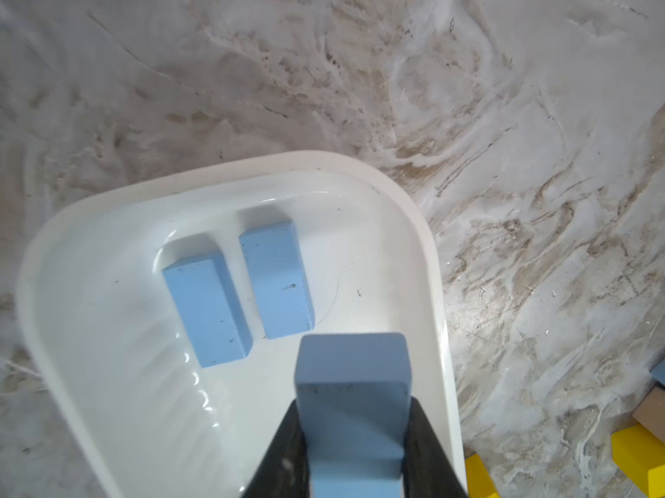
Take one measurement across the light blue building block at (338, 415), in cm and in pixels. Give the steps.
Actual size ≈ 2.8 cm
Edge pixels: (299, 415), (408, 415)
Apparent size = 408 − 299 = 109 px
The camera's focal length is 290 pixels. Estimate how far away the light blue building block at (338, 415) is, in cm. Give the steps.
Depth = focal length × actual size ÷ apparent size = 290 × 2.8 ÷ 109 = 7.4 cm
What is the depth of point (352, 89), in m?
0.158
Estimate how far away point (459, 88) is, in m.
0.162
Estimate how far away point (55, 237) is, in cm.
10.2
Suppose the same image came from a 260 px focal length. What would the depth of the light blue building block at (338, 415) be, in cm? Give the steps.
Depth = focal length × actual size ÷ apparent size = 260 × 2.8 ÷ 109 = 6.7 cm
